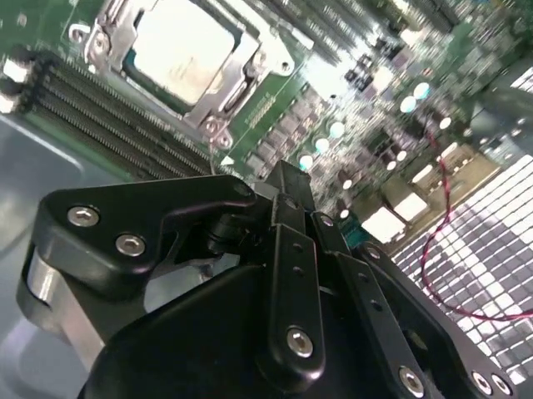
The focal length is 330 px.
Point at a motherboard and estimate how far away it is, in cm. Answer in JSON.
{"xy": [161, 89], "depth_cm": 18.1}
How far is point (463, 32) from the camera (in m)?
0.173
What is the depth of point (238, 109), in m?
0.189
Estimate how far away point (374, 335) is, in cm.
7.4
